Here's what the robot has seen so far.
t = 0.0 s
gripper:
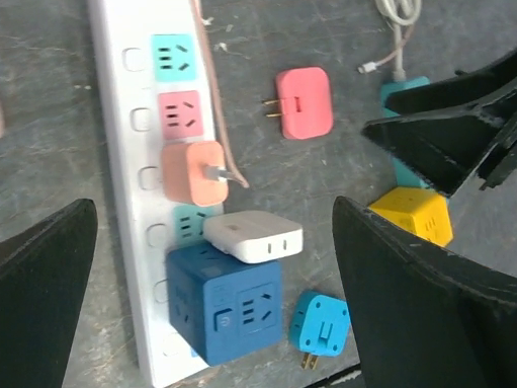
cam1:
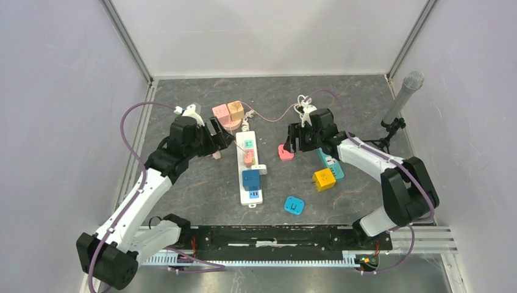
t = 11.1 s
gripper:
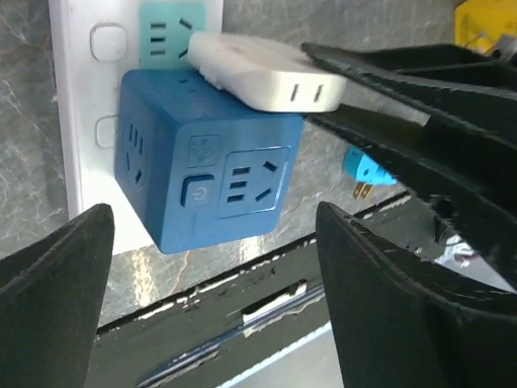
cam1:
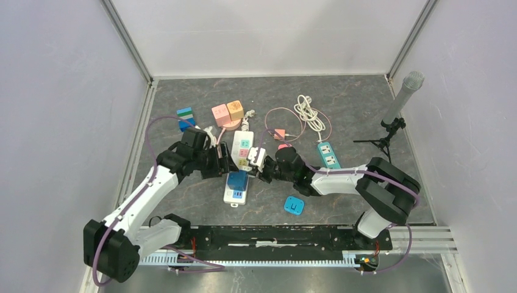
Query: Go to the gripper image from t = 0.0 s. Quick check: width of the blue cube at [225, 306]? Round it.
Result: About 3 inches
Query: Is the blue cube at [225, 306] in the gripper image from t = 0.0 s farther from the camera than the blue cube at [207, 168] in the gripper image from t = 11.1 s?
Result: Yes
